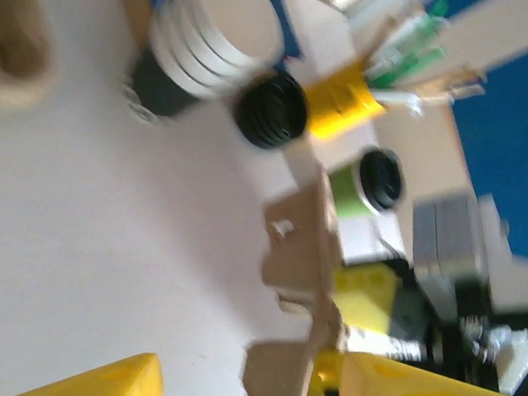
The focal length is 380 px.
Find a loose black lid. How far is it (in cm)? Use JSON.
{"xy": [270, 109], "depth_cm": 45.8}
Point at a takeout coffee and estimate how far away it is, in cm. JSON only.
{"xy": [372, 183], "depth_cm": 47.5}
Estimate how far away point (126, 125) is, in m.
0.390
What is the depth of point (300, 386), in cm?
16.1
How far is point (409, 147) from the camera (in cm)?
75.8
